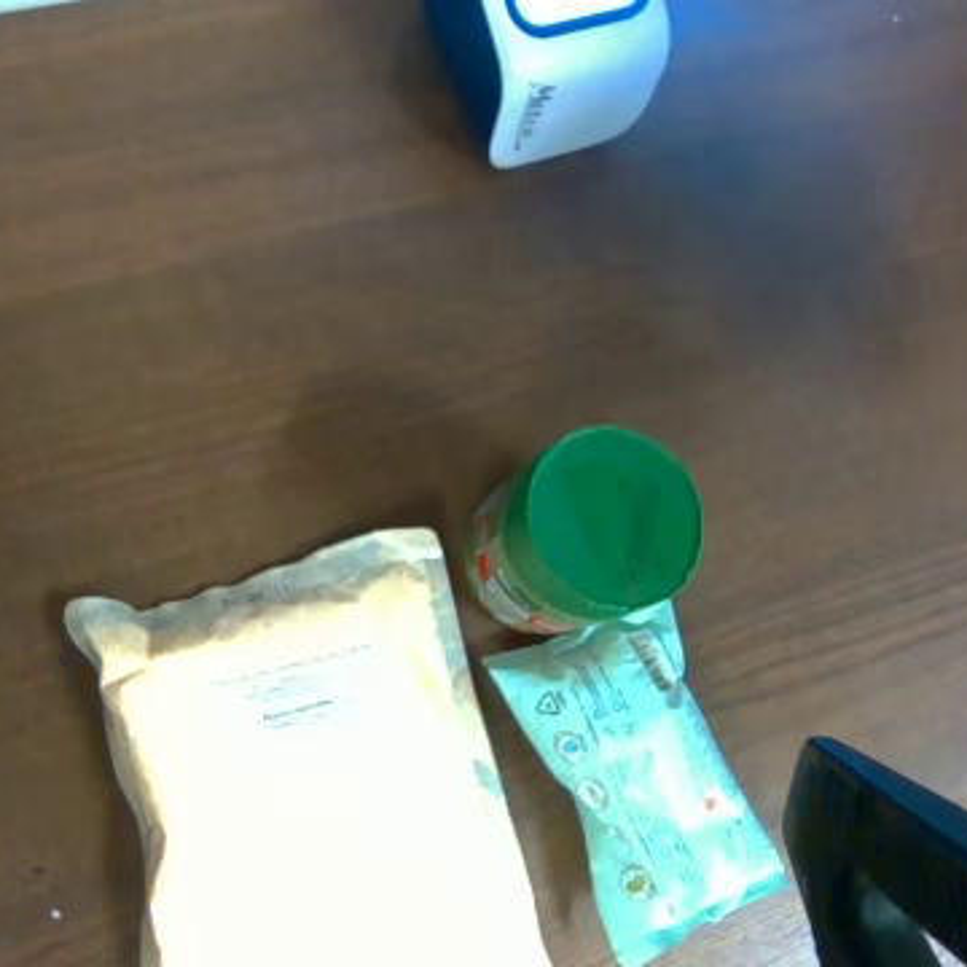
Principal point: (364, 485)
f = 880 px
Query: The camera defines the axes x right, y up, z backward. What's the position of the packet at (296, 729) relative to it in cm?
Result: (-2.4, -9.1, -32.5)
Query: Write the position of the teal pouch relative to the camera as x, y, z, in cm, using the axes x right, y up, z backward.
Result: (12.0, -13.9, -32.1)
